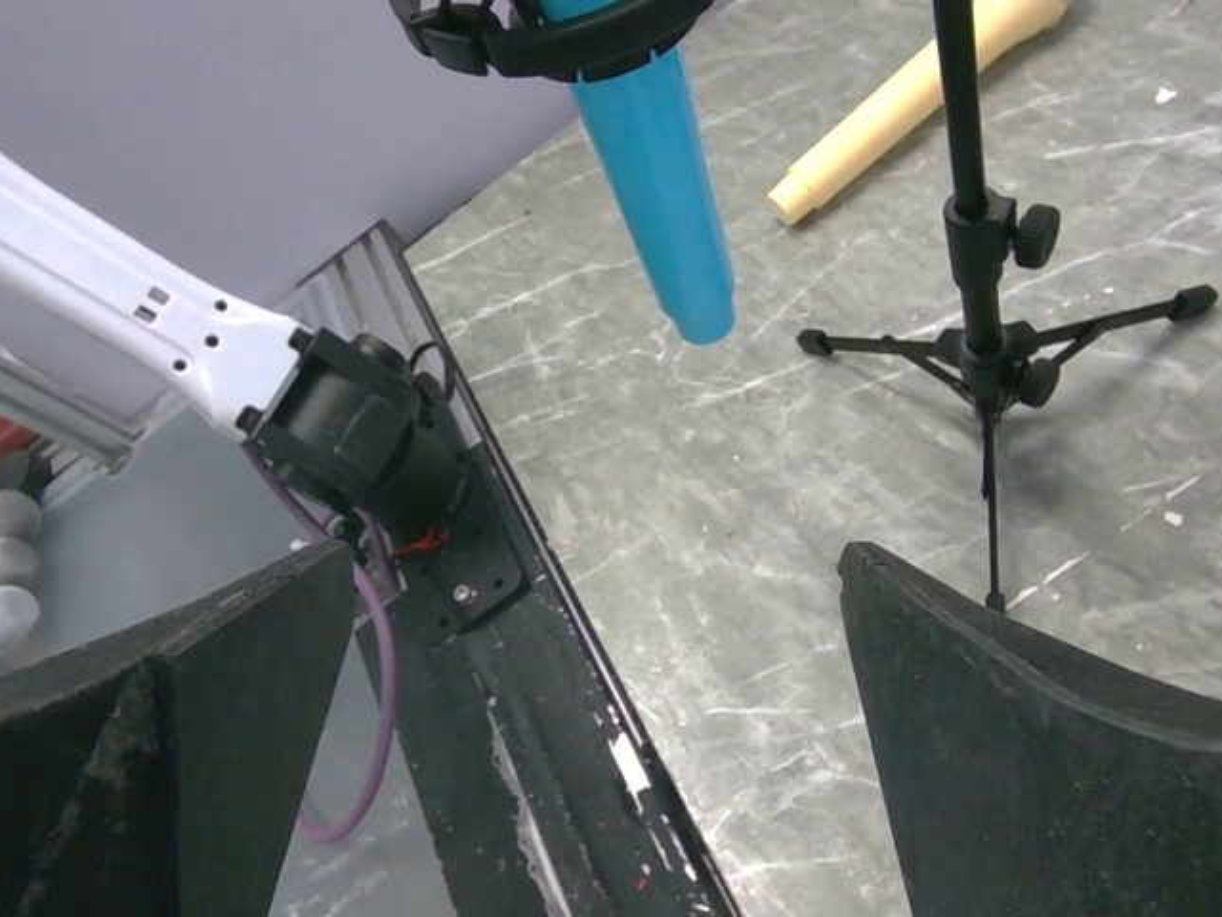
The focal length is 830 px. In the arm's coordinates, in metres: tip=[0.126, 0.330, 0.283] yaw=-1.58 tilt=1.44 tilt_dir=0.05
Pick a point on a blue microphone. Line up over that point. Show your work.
Blue microphone: at (634, 106)
Going straight down, the gripper lands at: (867, 800)
Offset right in the image ≈ 0.004 m
Offset up in the image ≈ 0.142 m
Image right, in the arm's axes = (cos(yaw), sin(yaw)) = (cos(-1.58), sin(-1.58)) = (-0.009, -1.000)
Image up, in the arm's axes = (-sin(yaw), cos(yaw)) = (1.000, -0.009)
Move = offset right · image right + offset up · image up = 0.004 · (-0.009, -1.000) + 0.142 · (1.000, -0.009) = (0.142, -0.005) m
Goal = tip + move = (0.126, 0.330) + (0.142, -0.005) = (0.268, 0.325) m
Length of the move = √(0.142² + (-0.005)²) = 0.142 m
Lined up before the move (within 0.02 m)? 0.142 ≥ 0.02, so no
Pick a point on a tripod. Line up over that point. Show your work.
Tripod: at (1005, 377)
Going straight down, the gripper lands at: (867, 800)
Offset right in the image ≈ 0.094 m
Offset up in the image ≈ 0.156 m
Image right, in the arm's axes = (cos(yaw), sin(yaw)) = (cos(-1.58), sin(-1.58)) = (-0.009, -1.000)
Image up, in the arm's axes = (-sin(yaw), cos(yaw)) = (1.000, -0.009)
Move = offset right · image right + offset up · image up = 0.094 · (-0.009, -1.000) + 0.156 · (1.000, -0.009) = (0.155, -0.095) m
Goal = tip + move = (0.126, 0.330) + (0.155, -0.095) = (0.281, 0.235) m
Length of the move = √(0.155² + (-0.095)²) = 0.182 m
Lined up before the move (within 0.02 m)? 0.182 ≥ 0.02, so no
